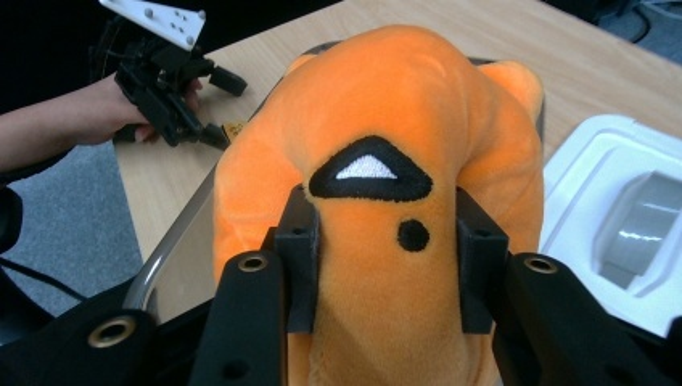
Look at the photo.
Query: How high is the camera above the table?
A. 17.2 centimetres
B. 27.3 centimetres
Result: B.
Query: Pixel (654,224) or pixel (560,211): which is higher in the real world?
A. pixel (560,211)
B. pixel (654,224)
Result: B.
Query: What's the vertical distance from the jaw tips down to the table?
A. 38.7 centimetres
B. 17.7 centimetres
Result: B.
